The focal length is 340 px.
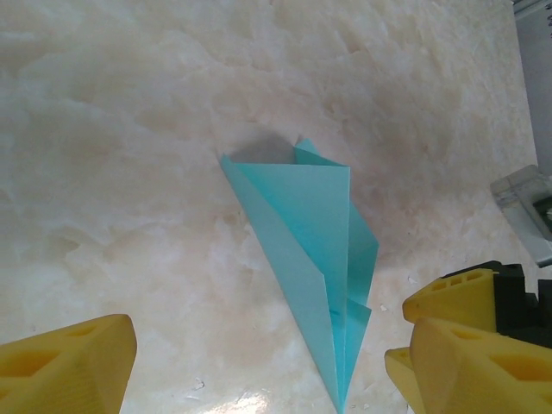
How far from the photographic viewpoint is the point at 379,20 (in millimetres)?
367

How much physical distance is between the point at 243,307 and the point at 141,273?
0.07 meters

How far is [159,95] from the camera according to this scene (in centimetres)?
20.9

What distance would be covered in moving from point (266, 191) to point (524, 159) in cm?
56.8

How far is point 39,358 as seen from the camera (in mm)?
72

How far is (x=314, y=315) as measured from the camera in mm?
224

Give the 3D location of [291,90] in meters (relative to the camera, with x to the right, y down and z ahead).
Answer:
(0.018, -0.097, 0.276)

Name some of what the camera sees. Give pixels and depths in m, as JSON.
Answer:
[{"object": "paper plane", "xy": [310, 250], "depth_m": 0.211}]

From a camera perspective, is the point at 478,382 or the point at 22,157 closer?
the point at 478,382

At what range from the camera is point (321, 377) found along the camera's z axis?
252 millimetres

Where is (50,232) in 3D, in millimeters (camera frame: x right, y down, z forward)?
(-109, 11, 167)

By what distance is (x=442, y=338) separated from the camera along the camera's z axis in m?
0.08

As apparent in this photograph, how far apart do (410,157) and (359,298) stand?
0.18 metres

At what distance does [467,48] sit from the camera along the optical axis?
19.46 inches

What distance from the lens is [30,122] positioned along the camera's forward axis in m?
0.17

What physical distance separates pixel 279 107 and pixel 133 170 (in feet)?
0.41

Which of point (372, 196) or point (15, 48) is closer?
point (15, 48)

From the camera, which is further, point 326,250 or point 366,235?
point 366,235
